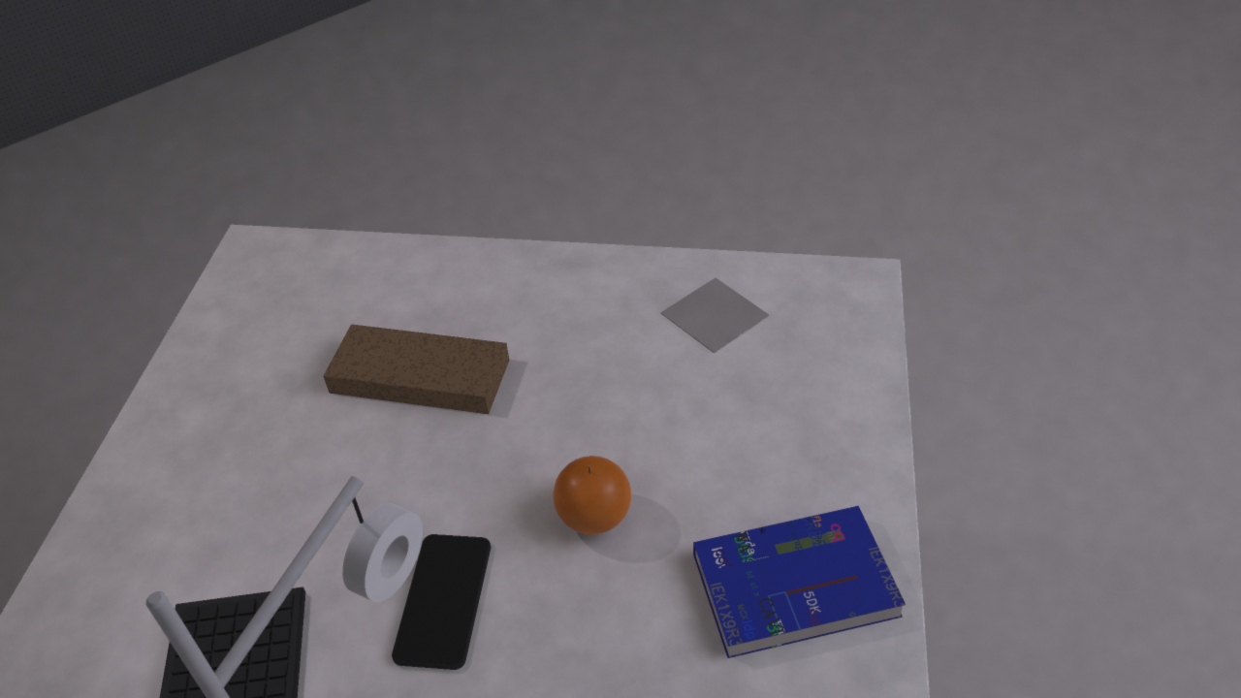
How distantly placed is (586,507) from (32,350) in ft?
7.12

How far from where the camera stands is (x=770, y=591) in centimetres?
110.2

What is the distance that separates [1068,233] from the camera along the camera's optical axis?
2902mm

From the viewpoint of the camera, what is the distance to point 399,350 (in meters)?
1.35

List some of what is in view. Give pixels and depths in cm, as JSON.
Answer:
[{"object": "box", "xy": [418, 368], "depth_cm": 132.8}, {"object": "tile", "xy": [715, 314], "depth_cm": 141.5}]

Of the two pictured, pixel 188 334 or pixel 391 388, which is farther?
pixel 188 334

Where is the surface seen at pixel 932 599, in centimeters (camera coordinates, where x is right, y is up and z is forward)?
(60.8, -48.9, 215.7)

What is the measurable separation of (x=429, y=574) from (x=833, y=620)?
1.357 feet

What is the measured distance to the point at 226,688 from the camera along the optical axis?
1.06m

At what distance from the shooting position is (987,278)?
9.163 feet

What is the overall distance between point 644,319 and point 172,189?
227.1cm

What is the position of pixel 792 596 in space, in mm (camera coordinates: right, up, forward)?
(171, -246, 1097)

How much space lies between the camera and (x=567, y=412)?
4.305 feet

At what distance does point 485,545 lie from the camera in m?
1.18

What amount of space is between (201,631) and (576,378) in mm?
504

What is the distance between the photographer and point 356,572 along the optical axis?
75.1 cm

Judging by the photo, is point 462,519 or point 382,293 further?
point 382,293

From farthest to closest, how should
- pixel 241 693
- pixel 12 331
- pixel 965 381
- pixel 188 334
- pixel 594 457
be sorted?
pixel 12 331 → pixel 965 381 → pixel 188 334 → pixel 594 457 → pixel 241 693
